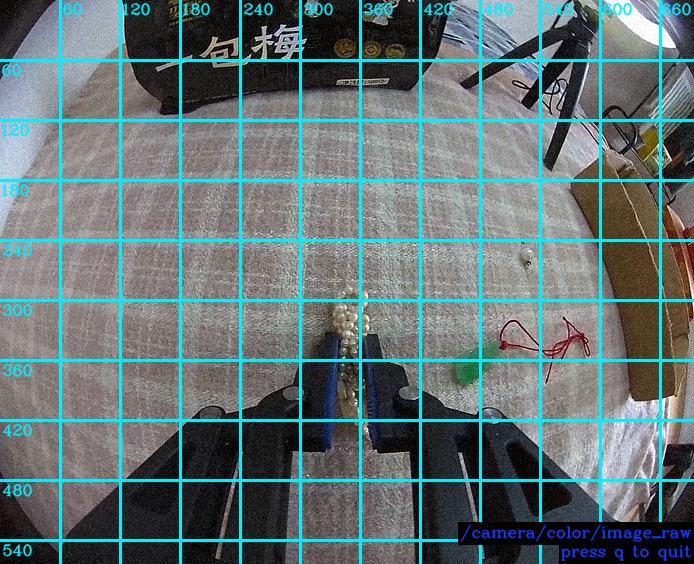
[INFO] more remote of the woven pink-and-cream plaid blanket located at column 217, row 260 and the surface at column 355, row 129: surface at column 355, row 129
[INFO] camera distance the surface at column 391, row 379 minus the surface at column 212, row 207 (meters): -0.04
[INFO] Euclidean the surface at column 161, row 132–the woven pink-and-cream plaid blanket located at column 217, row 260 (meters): 0.13
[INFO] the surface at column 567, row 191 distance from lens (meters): 0.20
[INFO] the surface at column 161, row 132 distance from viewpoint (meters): 0.14
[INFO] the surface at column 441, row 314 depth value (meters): 0.13
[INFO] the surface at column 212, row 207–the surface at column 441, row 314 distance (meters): 0.13
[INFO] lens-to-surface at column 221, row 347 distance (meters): 0.11
